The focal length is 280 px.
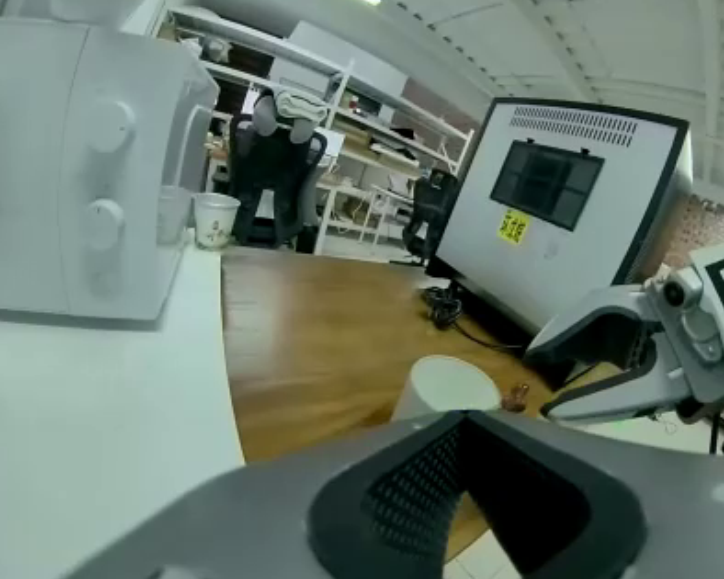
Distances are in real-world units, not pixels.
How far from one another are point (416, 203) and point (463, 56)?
254.9 centimetres

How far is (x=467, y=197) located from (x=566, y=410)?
0.528 meters

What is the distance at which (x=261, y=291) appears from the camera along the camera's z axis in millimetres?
462

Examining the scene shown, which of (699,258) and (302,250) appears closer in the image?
(699,258)

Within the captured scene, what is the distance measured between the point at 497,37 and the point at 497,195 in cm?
337.8

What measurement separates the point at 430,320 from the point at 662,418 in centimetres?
262.9

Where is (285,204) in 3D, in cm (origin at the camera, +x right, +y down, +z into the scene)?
(-45.3, -47.9, 162.3)

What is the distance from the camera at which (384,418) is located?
0.287 m

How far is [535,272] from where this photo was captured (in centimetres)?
41.2

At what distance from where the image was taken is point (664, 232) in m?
0.293

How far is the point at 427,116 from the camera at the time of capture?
3.225m

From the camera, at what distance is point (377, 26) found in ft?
9.145

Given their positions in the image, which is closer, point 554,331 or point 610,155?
point 554,331

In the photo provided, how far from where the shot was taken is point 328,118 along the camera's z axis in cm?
276.8

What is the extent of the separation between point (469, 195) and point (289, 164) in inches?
47.42

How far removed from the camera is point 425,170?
3506 millimetres

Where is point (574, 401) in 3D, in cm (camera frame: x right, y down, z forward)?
(12.8, 7.4, 13.3)

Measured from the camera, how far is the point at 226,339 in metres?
0.340

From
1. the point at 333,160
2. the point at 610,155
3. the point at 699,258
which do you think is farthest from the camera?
the point at 333,160

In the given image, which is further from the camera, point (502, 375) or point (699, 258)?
point (502, 375)

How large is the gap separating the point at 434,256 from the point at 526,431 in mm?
604

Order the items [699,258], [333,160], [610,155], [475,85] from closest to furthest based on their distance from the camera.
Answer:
[699,258]
[610,155]
[333,160]
[475,85]

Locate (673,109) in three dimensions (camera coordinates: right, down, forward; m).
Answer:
(3.091, -2.000, 1.361)
